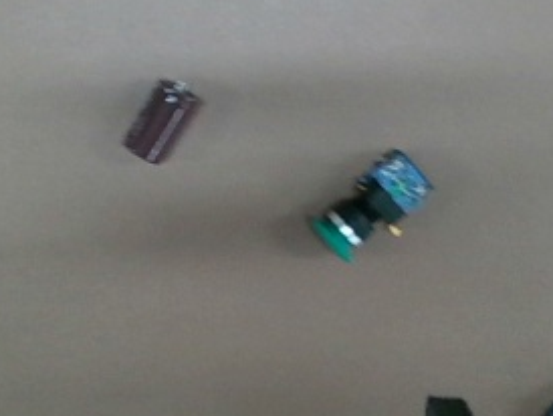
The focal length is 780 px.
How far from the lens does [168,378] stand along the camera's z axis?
0.571 meters

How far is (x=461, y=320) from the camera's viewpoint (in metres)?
0.566

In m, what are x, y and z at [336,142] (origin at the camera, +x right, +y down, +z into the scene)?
(0.040, -0.046, 0.533)

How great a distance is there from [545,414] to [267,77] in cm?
31.5

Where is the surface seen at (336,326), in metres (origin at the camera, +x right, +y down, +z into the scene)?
(0.042, 0.082, 0.565)

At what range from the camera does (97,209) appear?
541 mm

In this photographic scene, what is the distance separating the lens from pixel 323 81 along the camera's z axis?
1.717 ft

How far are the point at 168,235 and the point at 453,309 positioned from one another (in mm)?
207

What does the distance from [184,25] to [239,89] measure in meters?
0.057

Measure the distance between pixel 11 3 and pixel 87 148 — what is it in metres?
0.110

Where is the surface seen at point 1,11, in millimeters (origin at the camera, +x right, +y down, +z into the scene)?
(-184, -132, 506)

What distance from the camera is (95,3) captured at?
50.7 centimetres

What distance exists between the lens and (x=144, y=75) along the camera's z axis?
51.9 centimetres

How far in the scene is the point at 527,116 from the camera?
20.97 inches

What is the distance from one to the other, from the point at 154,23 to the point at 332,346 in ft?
0.846

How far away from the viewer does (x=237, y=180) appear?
538 mm

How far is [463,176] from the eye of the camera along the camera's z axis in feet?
1.777

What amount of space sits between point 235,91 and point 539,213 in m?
0.227
